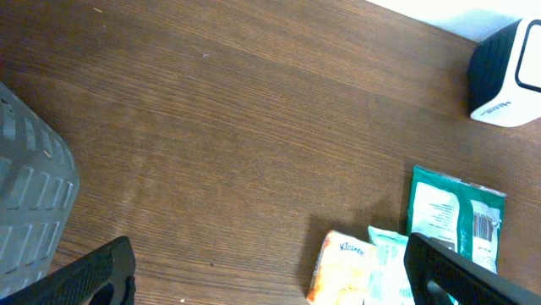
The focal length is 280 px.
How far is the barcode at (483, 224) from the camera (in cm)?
35.3
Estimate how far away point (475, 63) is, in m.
0.41
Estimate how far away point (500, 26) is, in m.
0.41
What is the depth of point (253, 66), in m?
0.34
